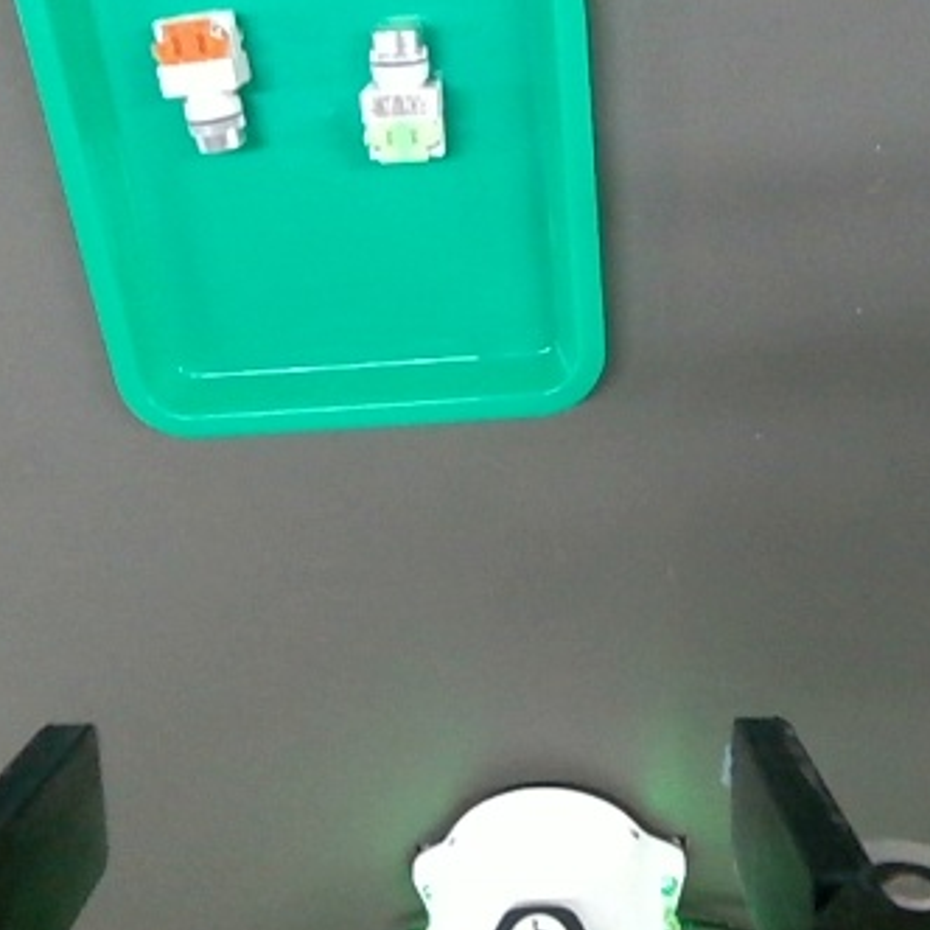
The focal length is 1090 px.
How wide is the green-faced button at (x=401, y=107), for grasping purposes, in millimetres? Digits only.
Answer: 37
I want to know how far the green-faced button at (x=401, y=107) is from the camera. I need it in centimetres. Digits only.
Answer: 51.7
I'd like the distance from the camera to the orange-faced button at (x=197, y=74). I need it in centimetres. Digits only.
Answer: 51.6
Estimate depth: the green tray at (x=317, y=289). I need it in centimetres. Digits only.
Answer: 58.8
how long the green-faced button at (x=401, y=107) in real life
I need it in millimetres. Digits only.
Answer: 64
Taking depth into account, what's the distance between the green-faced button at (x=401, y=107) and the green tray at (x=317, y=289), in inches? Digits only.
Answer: 4.7
